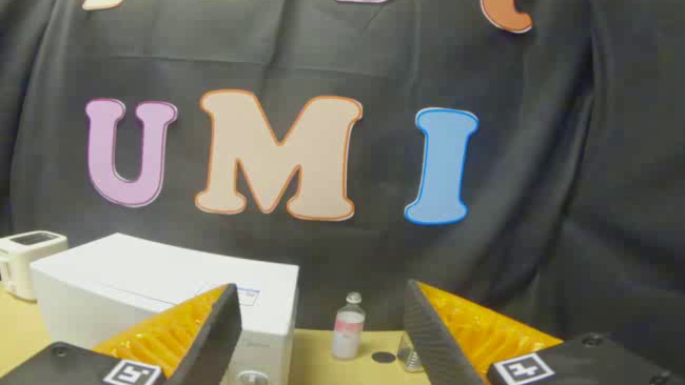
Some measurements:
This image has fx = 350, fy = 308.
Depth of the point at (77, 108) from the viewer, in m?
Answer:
0.649 metres
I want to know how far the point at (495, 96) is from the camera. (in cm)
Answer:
75.6 centimetres
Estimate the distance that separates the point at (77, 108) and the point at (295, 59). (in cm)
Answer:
59.6 centimetres
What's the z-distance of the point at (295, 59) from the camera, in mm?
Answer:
707 millimetres
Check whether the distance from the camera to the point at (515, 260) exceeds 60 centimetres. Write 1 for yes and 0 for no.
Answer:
1
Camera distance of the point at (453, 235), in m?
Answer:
0.803 metres
